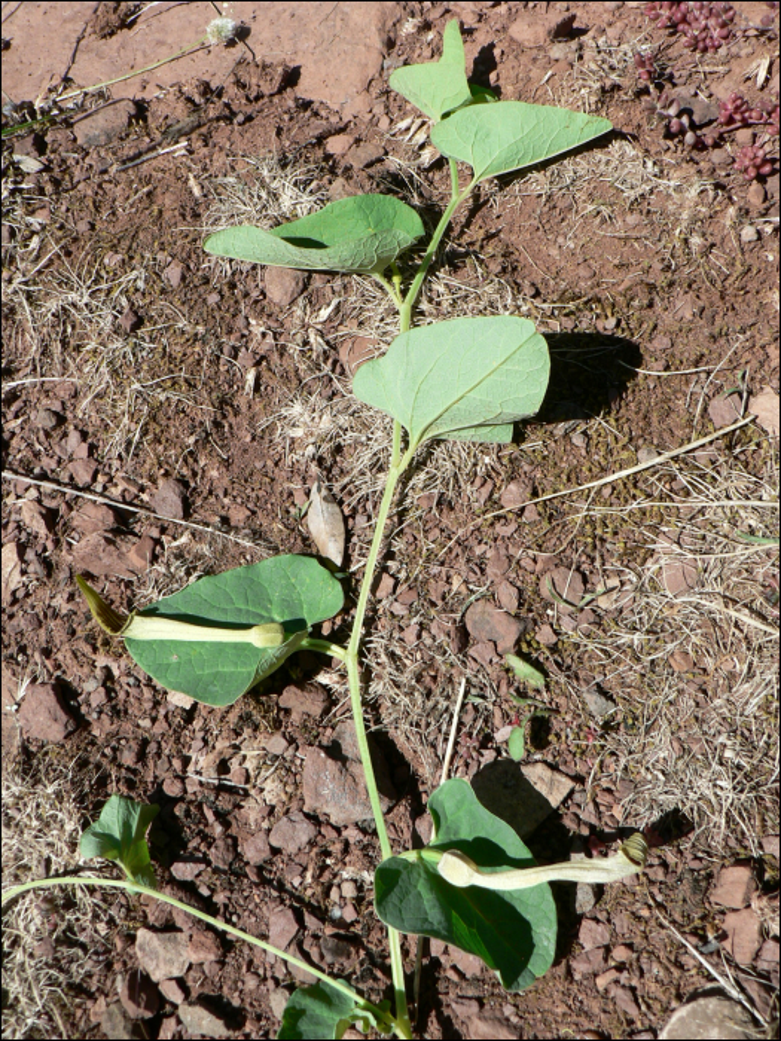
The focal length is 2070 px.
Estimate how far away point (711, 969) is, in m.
0.42
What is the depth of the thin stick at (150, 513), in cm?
46.4
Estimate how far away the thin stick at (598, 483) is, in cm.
44.8
